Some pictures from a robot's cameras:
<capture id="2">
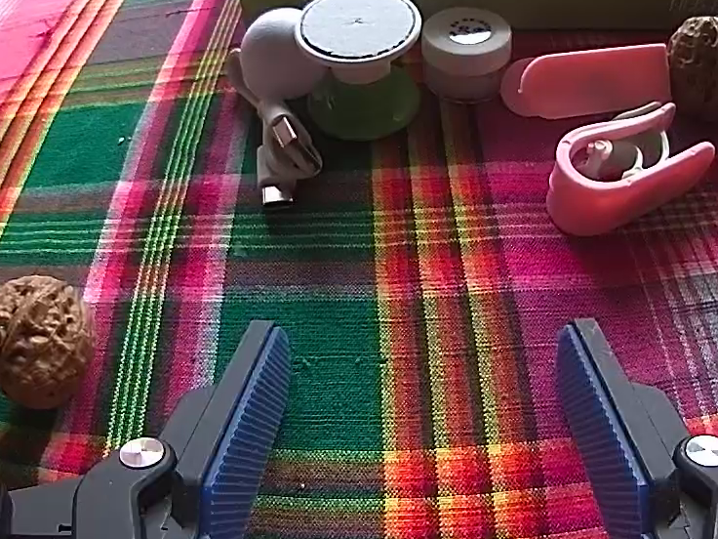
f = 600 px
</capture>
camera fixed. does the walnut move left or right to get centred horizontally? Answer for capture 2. left
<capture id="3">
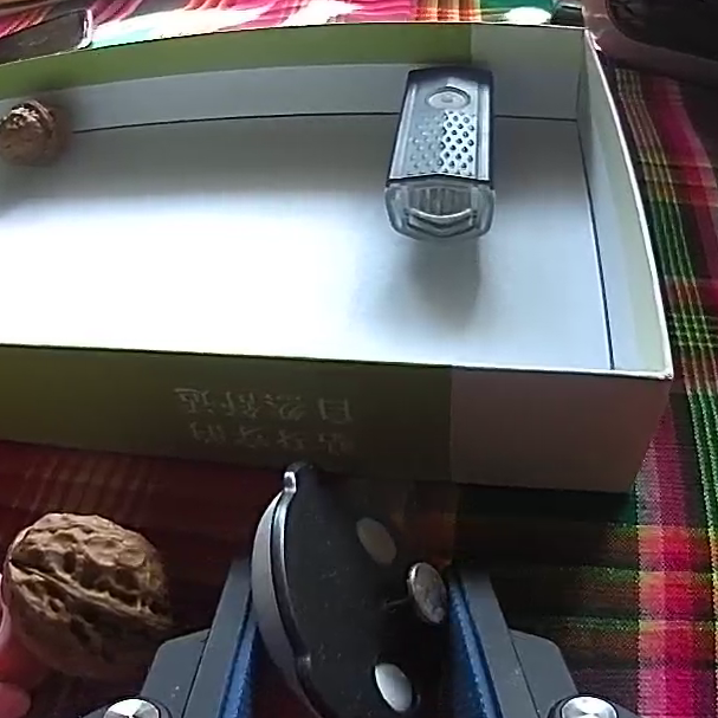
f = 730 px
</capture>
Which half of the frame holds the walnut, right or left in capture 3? left
